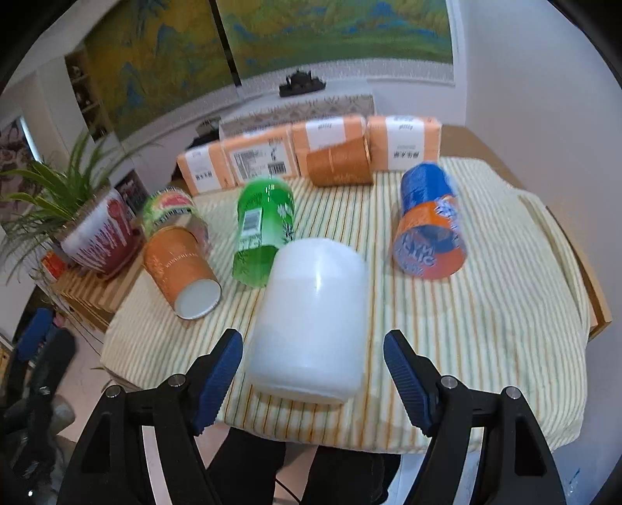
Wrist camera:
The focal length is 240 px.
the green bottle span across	5.2 centimetres
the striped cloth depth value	15.7 centimetres
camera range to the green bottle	23.2 centimetres
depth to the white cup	12.2 centimetres
